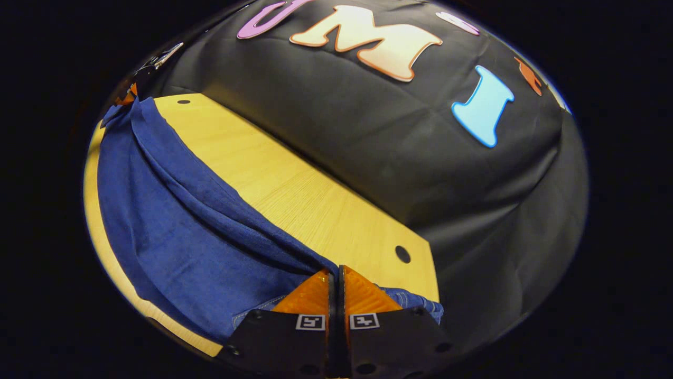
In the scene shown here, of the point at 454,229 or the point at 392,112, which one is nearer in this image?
the point at 392,112

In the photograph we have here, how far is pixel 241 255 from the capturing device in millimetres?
150

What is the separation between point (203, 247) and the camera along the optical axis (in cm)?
12.7

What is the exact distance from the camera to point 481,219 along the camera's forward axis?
0.410m

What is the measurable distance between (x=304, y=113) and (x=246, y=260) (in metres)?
0.348

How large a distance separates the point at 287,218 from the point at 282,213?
0.011 metres

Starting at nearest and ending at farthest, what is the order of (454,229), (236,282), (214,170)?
(236,282)
(214,170)
(454,229)

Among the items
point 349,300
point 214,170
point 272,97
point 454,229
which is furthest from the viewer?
point 454,229

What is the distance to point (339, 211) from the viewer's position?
342 mm

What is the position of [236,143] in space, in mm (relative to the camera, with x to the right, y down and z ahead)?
(-230, -122, 328)

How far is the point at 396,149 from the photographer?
35.2 cm

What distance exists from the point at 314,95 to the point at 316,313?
40.5cm

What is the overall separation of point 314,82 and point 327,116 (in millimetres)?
100

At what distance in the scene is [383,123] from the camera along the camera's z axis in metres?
0.329

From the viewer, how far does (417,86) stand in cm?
27.1

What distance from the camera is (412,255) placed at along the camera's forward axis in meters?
0.355

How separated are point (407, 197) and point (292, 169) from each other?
297mm

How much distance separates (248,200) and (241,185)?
0.125ft

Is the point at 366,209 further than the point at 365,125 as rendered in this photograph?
Yes

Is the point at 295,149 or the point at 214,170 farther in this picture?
the point at 295,149

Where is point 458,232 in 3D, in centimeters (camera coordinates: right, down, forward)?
(41.6, 16.5, 44.8)

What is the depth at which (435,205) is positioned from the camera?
411 mm

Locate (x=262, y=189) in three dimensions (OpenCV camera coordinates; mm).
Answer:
(-125, -1, 267)
